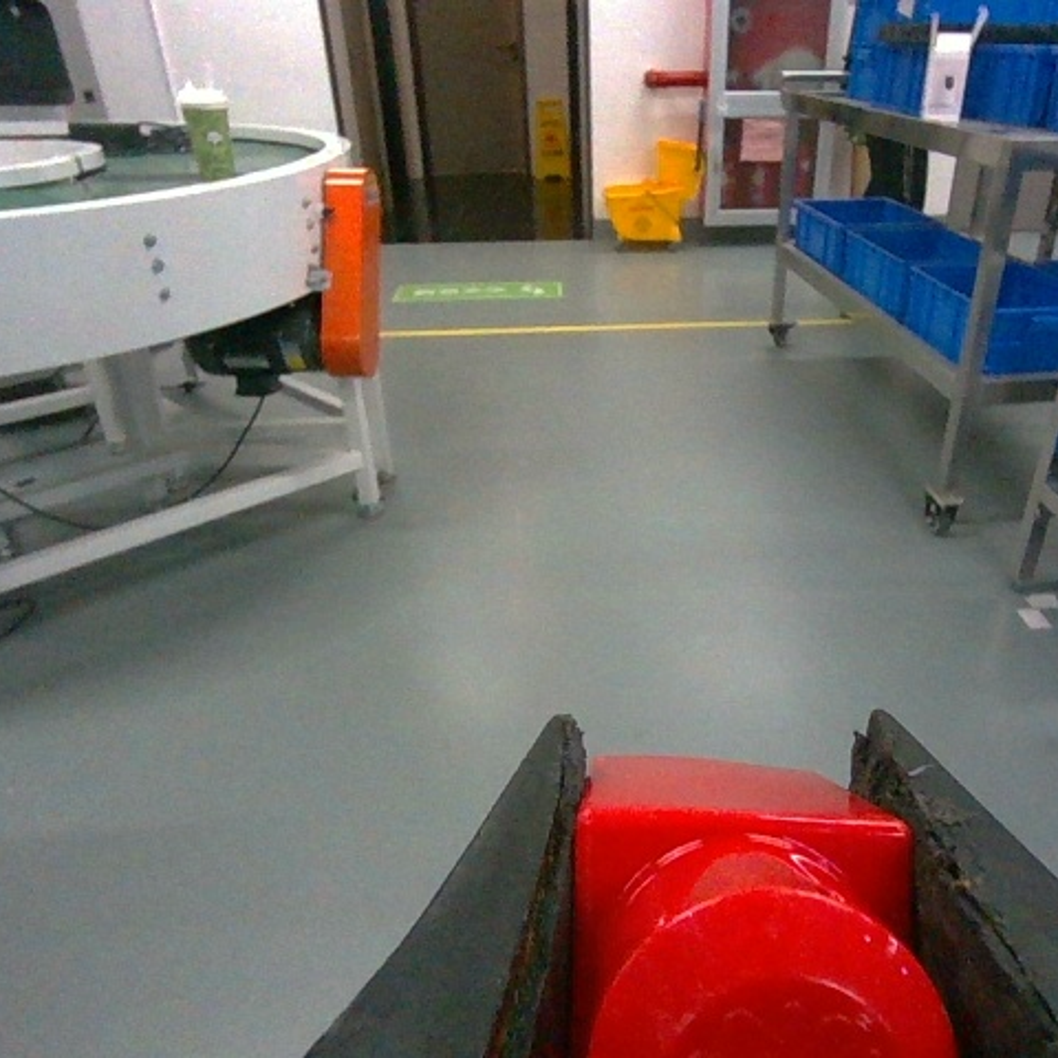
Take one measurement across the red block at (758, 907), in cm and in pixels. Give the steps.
True size ≈ 3.0 cm
Edge pixels: (578, 907), (909, 907)
Apparent size = 909 - 578 = 331 px
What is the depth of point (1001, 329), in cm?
197.7
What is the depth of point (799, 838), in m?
0.08
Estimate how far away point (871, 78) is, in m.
2.73
